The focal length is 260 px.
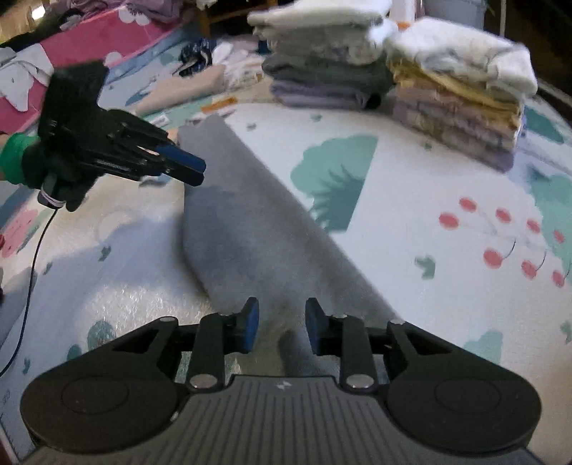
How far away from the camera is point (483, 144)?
0.281 meters

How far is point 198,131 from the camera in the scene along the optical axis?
0.382 meters

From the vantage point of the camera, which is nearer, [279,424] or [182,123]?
[279,424]

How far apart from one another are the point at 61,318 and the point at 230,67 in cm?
95.4

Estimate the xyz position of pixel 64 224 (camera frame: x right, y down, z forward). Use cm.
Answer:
(-38.6, -3.2, 35.5)

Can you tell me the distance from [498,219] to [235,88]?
0.654m

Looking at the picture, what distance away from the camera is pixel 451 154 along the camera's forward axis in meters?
0.318

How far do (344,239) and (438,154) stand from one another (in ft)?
0.718

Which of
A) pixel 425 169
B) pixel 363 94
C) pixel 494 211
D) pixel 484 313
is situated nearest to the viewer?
pixel 484 313

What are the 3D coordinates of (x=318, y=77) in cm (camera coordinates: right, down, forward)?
(6.4, -29.1, 40.2)

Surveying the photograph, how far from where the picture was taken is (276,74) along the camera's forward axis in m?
0.431

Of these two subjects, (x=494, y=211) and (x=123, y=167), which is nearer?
(x=123, y=167)

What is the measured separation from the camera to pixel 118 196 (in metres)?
0.366

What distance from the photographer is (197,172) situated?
0.242 meters

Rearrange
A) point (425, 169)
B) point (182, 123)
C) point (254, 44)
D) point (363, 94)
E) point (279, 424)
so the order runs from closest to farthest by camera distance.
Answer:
1. point (279, 424)
2. point (425, 169)
3. point (363, 94)
4. point (182, 123)
5. point (254, 44)

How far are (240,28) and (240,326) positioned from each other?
1.475 m

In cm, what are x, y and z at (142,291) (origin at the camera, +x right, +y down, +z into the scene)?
(-14.2, 5.0, 24.1)

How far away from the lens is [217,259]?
0.195 metres

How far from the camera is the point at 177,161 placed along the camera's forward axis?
9.01 inches

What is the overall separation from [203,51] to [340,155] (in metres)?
0.906

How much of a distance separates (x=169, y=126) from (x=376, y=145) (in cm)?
43.3

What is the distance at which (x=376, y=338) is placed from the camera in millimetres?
84
